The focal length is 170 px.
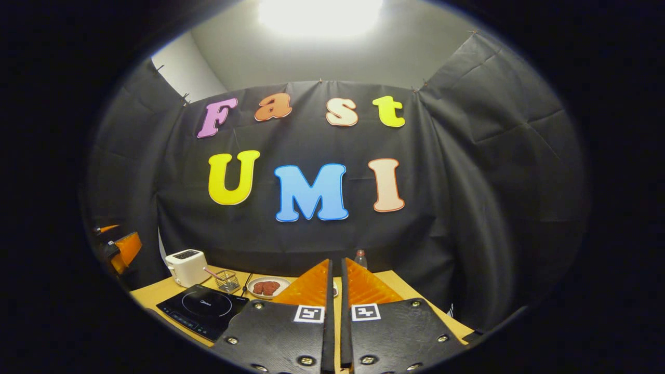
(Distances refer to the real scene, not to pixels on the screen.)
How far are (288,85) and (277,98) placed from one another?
168mm

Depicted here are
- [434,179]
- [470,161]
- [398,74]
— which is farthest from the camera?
[398,74]

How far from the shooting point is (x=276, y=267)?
0.757m

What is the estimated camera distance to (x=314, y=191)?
80.9cm

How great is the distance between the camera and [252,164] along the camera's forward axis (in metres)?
0.819

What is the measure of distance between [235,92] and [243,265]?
4.468 feet

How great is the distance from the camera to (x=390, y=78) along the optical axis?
182.4 cm

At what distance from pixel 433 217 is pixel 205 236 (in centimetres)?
132.9

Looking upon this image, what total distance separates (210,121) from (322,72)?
182.0 cm

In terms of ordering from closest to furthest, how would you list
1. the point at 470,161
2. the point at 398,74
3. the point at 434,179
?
1. the point at 470,161
2. the point at 434,179
3. the point at 398,74

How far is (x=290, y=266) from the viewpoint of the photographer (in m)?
0.761

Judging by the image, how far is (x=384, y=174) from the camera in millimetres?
831

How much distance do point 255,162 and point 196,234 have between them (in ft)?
2.120

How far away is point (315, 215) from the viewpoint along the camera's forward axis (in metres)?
0.798

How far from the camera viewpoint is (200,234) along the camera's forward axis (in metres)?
0.736

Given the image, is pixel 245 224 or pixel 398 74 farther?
pixel 398 74

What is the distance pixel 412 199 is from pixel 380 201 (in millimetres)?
188

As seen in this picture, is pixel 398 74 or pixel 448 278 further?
pixel 398 74

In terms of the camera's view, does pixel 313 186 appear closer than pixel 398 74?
Yes

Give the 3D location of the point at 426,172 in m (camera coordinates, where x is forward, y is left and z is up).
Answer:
(0.851, -0.532, 0.118)

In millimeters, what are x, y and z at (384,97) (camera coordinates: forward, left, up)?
(934, -347, 723)

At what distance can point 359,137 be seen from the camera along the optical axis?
86.6 cm

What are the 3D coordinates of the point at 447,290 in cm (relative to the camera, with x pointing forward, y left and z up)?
(64.4, -67.4, -67.2)
